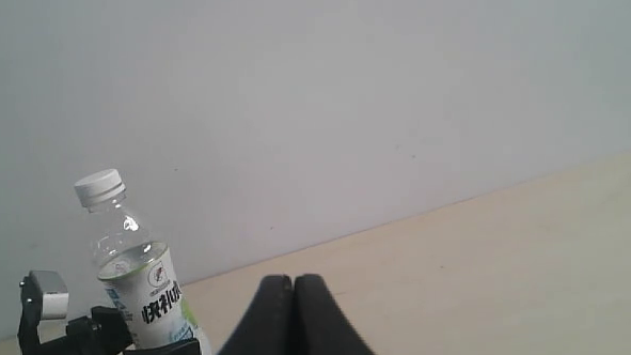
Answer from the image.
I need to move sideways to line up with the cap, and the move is 15.8 centimeters to the left.
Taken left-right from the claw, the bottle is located 12.0 centimeters to the left.
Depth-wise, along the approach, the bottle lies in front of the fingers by 29.8 centimeters.
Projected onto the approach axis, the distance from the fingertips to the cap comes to 31.4 centimeters.
